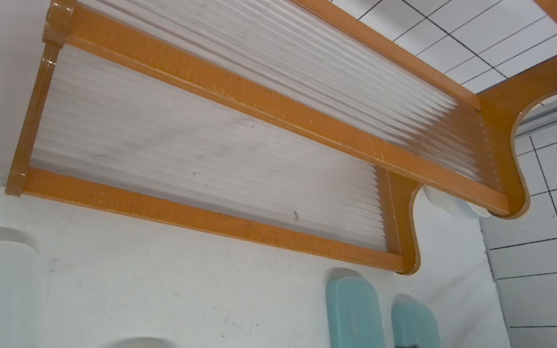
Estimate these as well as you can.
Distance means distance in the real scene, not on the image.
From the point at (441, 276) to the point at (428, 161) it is 33.4 cm.
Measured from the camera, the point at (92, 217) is 29.6 cm away.
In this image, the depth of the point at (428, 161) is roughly 38.0 cm.
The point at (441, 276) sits 65.0 cm from the camera.
